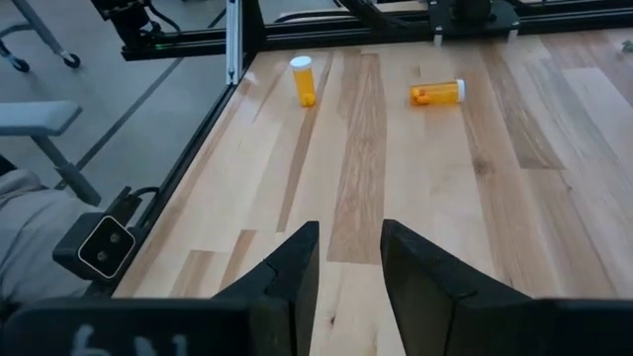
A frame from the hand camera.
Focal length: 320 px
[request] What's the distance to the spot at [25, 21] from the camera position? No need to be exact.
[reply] ~2977 millimeters.
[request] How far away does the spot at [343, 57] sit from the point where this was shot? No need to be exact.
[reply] ~526 millimeters.
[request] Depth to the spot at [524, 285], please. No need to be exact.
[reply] ~239 millimeters.
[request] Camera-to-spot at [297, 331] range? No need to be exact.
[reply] ~64 millimeters.
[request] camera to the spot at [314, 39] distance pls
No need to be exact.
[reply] ~556 millimeters.
